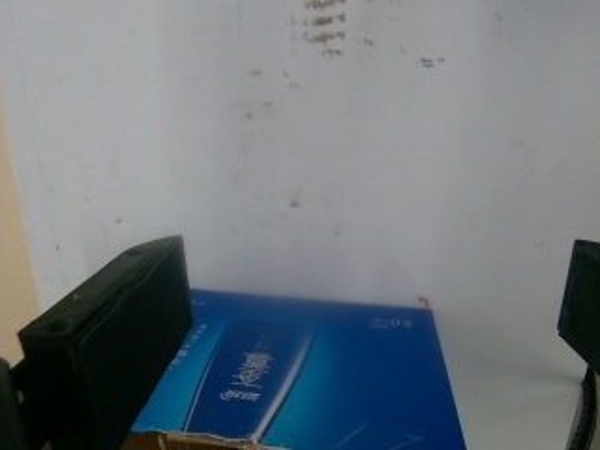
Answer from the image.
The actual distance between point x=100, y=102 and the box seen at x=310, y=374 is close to 0.264 metres.
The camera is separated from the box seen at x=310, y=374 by 0.256 metres.
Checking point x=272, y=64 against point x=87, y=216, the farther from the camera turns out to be point x=87, y=216.
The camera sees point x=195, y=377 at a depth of 0.253 metres.
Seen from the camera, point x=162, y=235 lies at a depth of 0.361 metres.
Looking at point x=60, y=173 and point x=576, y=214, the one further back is point x=60, y=173.
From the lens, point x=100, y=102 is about 0.335 metres away.
